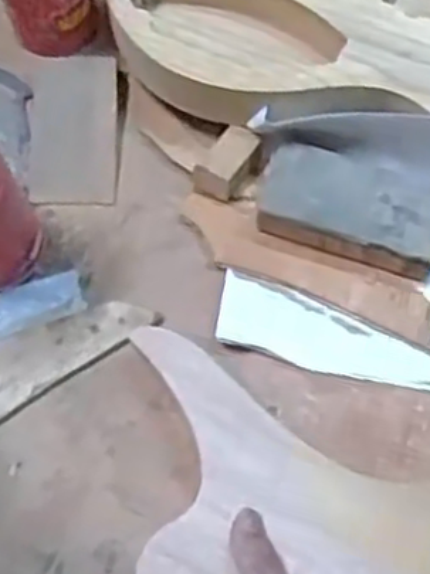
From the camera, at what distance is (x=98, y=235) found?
0.619 m

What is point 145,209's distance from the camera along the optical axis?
62.5cm

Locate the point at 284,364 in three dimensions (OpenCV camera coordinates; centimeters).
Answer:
(4.5, 4.9, 57.5)

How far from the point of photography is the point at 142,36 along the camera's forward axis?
23.89 inches

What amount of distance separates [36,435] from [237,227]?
18.6cm

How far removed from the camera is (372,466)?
544 mm

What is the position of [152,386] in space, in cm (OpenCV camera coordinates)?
(-3.9, 6.2, 57.3)

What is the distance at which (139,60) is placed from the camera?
61.5 cm

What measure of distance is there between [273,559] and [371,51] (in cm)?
33.0

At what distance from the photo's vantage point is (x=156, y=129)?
64.0 cm

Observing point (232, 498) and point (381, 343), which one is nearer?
point (232, 498)

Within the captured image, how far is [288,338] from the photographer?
58.1 centimetres

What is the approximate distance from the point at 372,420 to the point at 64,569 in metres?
0.201

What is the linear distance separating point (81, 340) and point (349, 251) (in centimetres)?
18.5

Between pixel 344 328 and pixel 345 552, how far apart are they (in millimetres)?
147

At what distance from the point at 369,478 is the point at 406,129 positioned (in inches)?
9.11

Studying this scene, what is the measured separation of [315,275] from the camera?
0.595m

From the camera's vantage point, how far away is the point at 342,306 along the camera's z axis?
58.9cm

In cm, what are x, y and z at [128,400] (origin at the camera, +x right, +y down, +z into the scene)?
(-5.3, 7.0, 57.2)

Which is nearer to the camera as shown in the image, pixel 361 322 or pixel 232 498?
pixel 232 498
